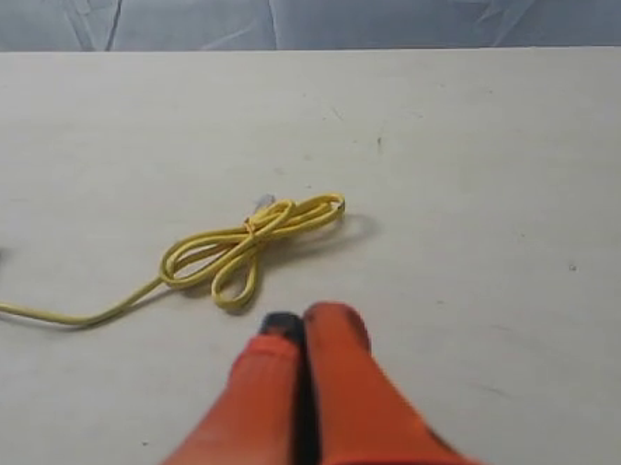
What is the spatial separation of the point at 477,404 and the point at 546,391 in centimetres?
3.2

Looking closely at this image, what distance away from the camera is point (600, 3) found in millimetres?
677

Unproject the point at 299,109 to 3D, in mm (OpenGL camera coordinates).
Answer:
(-9, 103, -574)

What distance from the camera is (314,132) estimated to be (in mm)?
542

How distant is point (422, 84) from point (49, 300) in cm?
34.9

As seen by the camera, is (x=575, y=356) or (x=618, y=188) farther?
(x=618, y=188)

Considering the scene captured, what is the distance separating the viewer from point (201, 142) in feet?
1.80

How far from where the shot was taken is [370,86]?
1.958 ft

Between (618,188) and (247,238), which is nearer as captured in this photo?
(247,238)

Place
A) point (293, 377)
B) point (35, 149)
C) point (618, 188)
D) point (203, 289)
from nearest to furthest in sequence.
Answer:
point (293, 377) < point (203, 289) < point (618, 188) < point (35, 149)

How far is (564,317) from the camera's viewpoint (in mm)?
363

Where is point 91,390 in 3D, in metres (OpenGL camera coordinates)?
(-0.110, -0.079, -0.356)

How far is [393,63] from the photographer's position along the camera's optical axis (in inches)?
24.85

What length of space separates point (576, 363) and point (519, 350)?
26 millimetres

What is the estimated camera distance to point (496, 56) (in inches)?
24.39

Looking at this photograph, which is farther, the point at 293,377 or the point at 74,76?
the point at 74,76

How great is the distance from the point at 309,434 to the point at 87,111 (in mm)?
561

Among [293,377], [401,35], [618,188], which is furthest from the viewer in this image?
[401,35]

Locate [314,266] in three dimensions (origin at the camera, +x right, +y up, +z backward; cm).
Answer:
(0.2, -2.0, -41.4)

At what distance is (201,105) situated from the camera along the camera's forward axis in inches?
23.61

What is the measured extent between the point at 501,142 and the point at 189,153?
235 mm

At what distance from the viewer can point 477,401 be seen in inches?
12.94

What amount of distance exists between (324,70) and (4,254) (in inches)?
12.69
